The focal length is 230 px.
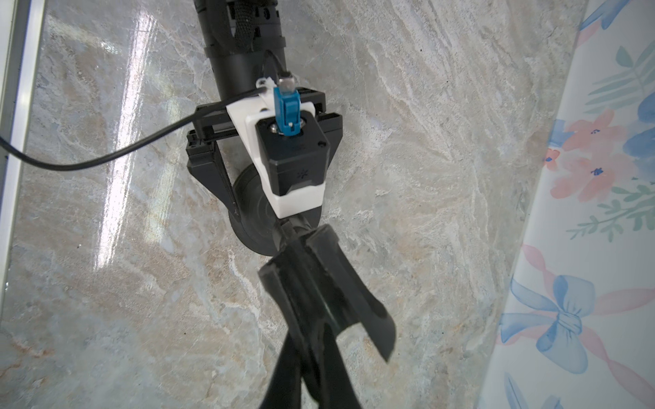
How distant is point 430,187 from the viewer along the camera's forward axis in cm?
36.0

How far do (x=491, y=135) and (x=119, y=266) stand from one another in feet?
1.82

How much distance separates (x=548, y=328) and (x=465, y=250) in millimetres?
201

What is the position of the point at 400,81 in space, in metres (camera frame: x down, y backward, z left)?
(-0.161, -0.320, -0.122)

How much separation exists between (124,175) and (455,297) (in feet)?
1.69

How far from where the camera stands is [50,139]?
214mm

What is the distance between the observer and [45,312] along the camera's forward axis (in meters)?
0.23

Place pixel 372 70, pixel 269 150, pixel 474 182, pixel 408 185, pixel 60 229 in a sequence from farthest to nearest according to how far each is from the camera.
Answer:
pixel 474 182, pixel 408 185, pixel 372 70, pixel 60 229, pixel 269 150

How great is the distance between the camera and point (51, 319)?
232mm

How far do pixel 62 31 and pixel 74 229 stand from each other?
0.563 ft

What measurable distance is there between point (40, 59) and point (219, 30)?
195mm

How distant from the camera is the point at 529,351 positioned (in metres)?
0.42

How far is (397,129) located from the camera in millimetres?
328

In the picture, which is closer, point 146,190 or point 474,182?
point 146,190

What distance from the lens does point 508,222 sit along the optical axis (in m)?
0.43

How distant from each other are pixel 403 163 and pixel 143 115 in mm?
325

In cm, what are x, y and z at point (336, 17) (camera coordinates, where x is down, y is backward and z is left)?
(-21.5, -28.2, -2.9)

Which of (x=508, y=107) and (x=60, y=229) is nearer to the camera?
(x=60, y=229)

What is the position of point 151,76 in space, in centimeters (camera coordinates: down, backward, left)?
(-12.2, -23.2, 16.3)

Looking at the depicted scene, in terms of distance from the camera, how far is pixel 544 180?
446 mm

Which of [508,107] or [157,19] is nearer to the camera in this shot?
[157,19]

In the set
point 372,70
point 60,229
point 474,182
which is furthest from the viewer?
point 474,182

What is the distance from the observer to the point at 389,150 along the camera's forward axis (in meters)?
0.33
